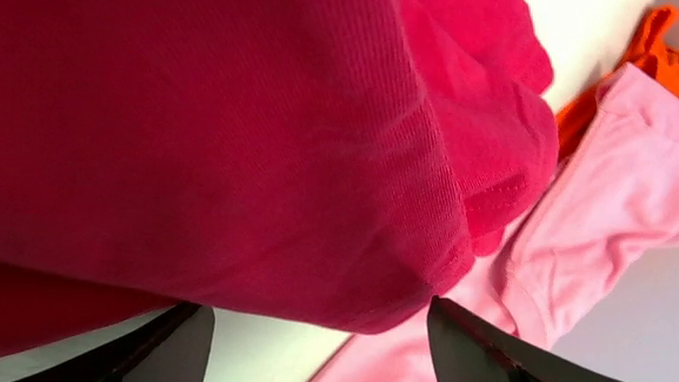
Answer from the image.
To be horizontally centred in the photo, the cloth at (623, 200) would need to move left.
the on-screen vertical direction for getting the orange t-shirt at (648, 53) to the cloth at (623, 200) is down
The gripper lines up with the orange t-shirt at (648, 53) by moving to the right.
